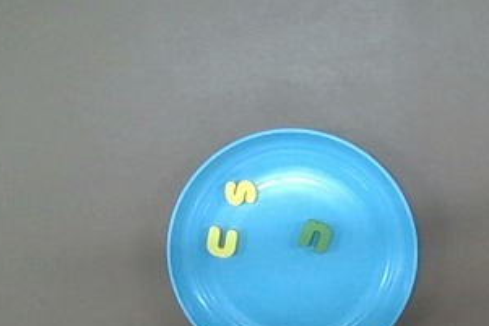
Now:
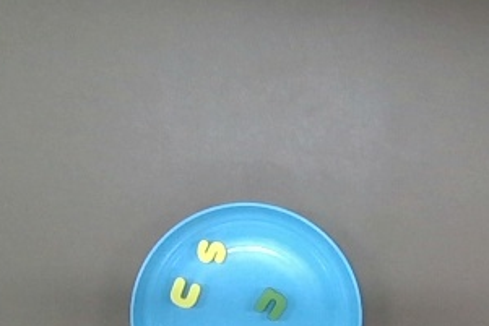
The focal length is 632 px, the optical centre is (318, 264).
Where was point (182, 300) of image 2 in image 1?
[221, 250]
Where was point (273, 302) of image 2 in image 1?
[317, 234]
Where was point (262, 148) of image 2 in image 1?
[272, 67]
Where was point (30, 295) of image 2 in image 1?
[64, 274]
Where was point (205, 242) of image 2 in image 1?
[232, 183]
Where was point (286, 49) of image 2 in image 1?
out of view
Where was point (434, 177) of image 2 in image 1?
[469, 61]
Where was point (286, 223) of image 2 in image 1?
[314, 144]
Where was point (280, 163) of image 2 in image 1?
[294, 79]
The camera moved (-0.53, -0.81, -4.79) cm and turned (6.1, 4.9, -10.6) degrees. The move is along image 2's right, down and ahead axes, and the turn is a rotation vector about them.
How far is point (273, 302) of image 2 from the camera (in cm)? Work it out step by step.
Same point in image 1: (317, 234)
Lens distortion: small
Without the rotation = (317, 234) rotated by (-6.1, -4.9, 10.6) degrees = (262, 296)
Disparity in x = 262 - 273 = -11 px
Pixels from centre = 262 - 318 = -56 px
Depth = (focal length * move right - pixels from centre * move ahead) / disparity = (632 * (-0.53) - (-56) * (-4.79)) / (-11) = (-334.96 - 268.24) / (-11) = -603.2 / (-11) = 54.8 cm
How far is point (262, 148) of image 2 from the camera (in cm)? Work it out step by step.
Same point in image 1: (272, 67)
Lens distortion: small
Without the rotation = (272, 67) rotated by (-6.1, -4.9, 10.6) degrees = (250, 127)
Disparity in y = 127 - 148 = -21 px
Pixels from centre = 127 - 264 = -137 px
Depth = (focal length * move down - pixels from centre * move ahead) / disparity = (632 * (-0.81) - (-137) * (-4.79)) / (-21) = (-511.92 - 656.23) / (-21) = -1168.15 / (-21) = 55.6 cm
